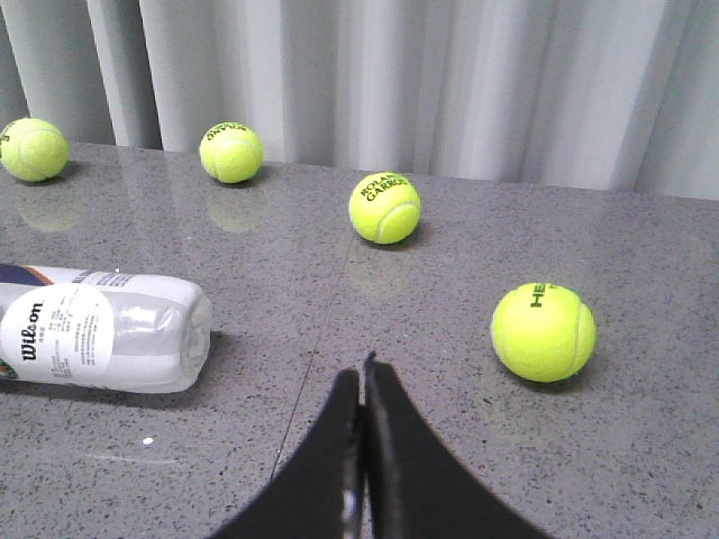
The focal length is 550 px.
**Question:** Please report the distance between the lens and the point at column 467, row 103. (Unit: inches) Leave out the unit.
**Answer:** 25.4

**Question:** Check: the point at column 255, row 381 nearer than 20 inches to camera? True or false?
**Answer:** True.

**Question:** distance from camera to the point at column 314, row 258? (Unit: inches) Leave out the unit.
**Answer:** 20.0

